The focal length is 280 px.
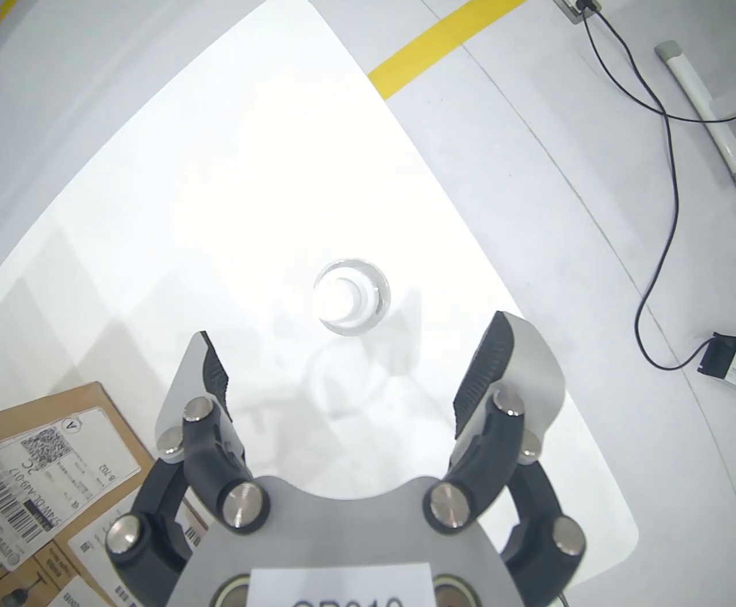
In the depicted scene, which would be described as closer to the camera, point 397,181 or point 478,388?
point 478,388

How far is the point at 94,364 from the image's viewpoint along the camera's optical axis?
10.17 inches

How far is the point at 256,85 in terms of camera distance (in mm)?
220

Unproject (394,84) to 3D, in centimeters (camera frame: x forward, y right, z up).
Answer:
(83.0, 11.0, 67.7)

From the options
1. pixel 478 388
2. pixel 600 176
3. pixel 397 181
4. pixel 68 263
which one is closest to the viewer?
pixel 478 388

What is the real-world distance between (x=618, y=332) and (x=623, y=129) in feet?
1.978

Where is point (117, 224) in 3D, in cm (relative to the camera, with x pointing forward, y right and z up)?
(24.4, -22.0, 7.0)

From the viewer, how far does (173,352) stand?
9.66 inches

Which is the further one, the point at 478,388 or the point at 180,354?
the point at 180,354

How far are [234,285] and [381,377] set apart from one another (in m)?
0.144

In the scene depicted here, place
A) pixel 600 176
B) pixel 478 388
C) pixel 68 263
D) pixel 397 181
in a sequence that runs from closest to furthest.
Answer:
pixel 478 388, pixel 397 181, pixel 68 263, pixel 600 176

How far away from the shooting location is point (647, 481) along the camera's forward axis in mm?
780

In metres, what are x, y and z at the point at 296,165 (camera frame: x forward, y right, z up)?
(0.219, -0.050, 0.108)

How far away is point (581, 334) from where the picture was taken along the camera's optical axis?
30.93 inches

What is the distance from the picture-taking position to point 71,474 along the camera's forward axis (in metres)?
0.201

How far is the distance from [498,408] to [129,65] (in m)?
1.557

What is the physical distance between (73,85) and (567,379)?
2.093 meters

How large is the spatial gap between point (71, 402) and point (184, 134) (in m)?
0.258

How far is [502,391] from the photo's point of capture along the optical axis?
7.1cm

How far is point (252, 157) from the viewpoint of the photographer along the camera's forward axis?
0.223m

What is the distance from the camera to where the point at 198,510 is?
0.845 feet

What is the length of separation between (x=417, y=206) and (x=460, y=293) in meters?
0.074

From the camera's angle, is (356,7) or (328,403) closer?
(328,403)
